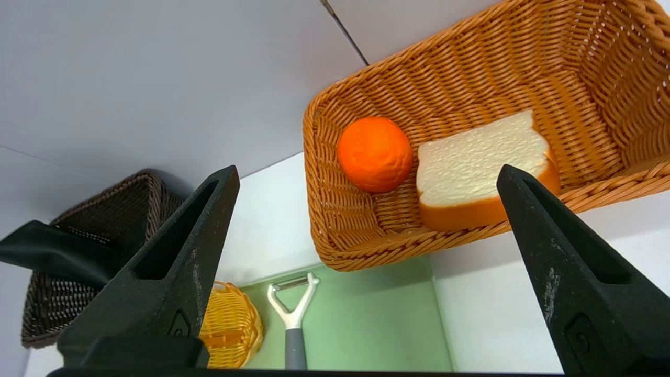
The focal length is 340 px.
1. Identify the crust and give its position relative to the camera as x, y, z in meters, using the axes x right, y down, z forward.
0.099, 0.014, 0.233
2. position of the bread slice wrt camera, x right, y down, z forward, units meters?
0.106, -0.028, 0.285
